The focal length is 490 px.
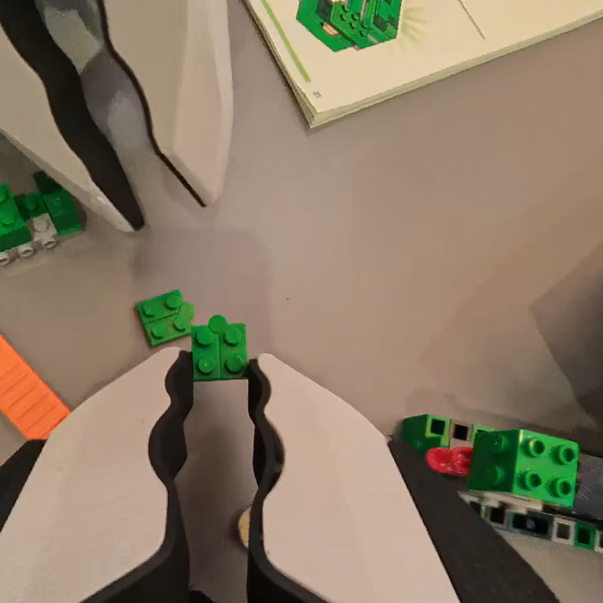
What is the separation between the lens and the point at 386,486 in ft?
0.27

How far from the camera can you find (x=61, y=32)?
18.9 cm

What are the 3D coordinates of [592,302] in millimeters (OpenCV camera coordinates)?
(113, 5, 224)

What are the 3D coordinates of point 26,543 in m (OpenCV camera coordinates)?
(-0.041, 0.036, 0.061)

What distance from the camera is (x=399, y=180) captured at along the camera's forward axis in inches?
8.44

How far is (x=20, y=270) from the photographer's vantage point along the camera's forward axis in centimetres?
15.6

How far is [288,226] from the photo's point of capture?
0.19 m

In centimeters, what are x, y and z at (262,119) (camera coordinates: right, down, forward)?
(-1.8, -6.6, 20.4)

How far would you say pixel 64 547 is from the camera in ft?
0.20

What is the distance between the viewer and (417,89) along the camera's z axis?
231 mm

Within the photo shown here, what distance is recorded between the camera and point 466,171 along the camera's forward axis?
22.5 centimetres

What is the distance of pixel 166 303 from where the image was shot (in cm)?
16.3
